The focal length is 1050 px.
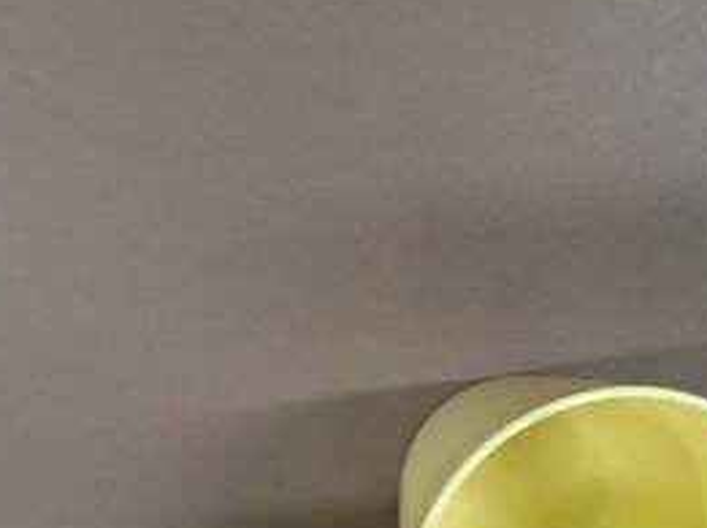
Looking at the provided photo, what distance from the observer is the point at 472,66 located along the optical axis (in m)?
0.254

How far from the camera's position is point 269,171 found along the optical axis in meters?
0.251

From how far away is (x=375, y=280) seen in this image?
0.254 meters

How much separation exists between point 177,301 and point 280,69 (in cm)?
6.0

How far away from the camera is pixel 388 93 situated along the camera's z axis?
253 millimetres

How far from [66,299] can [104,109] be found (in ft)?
0.149

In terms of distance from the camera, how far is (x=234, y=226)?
0.824ft

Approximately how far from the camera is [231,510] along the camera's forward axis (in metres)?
0.253

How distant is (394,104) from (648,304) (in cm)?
7.9

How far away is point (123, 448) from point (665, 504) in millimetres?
128

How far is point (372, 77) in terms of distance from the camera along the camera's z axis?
25.2 centimetres

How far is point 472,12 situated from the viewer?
253 millimetres

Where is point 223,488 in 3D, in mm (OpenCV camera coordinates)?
(-32, 55, 253)

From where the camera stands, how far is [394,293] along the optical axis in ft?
0.835

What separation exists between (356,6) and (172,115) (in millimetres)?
50

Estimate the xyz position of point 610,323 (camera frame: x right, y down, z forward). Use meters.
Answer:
(0.063, 0.015, 0.259)

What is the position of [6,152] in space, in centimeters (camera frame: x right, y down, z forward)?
(-8.1, -2.6, 24.6)

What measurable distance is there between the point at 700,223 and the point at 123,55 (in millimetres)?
144
